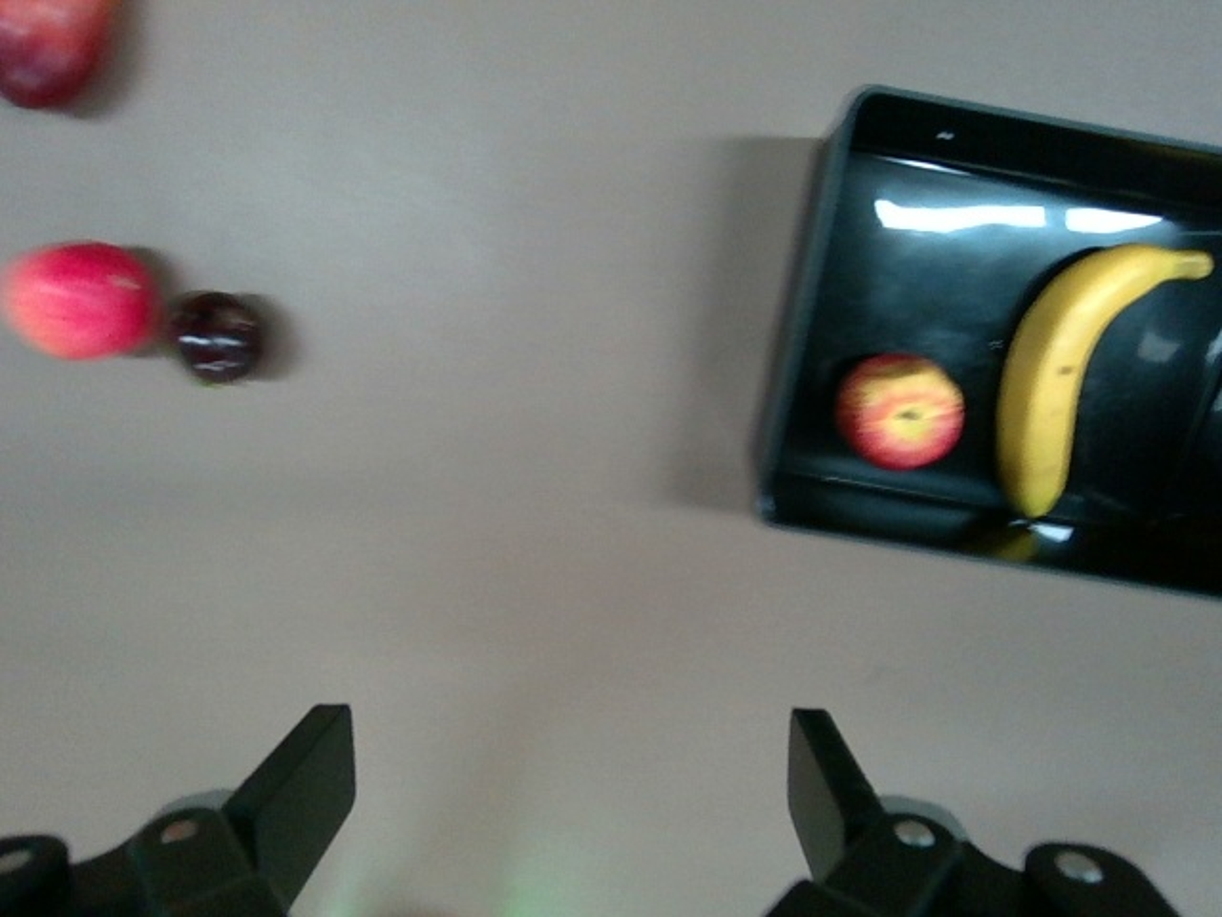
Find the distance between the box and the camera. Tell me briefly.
Close to 50.0cm.
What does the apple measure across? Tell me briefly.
Best guess: 7.6cm.
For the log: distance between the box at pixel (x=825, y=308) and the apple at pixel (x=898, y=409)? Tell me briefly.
Roughly 9.3cm.
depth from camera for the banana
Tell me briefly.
That's 46.4cm.
